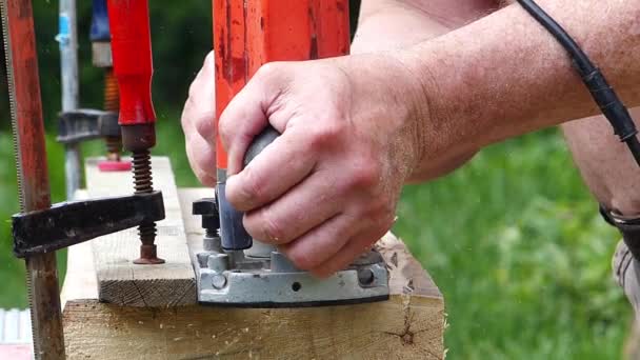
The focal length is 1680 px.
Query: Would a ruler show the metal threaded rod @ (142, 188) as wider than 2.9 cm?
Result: No
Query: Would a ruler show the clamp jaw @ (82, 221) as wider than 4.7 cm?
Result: No
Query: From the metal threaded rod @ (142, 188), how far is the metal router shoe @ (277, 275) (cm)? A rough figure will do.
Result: About 16 cm apart.
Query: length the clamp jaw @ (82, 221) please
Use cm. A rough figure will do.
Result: Around 12 cm long.
